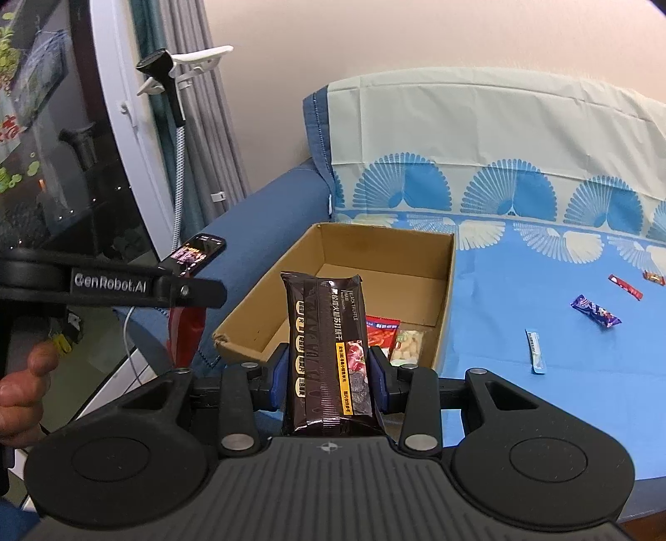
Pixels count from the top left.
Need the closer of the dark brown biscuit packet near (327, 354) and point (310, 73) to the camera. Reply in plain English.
It looks like the dark brown biscuit packet near (327, 354) is nearer.

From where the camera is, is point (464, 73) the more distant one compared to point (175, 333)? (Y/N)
Y

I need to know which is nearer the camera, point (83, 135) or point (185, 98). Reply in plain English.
Should be point (185, 98).

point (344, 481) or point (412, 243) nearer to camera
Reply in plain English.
Looks like point (344, 481).

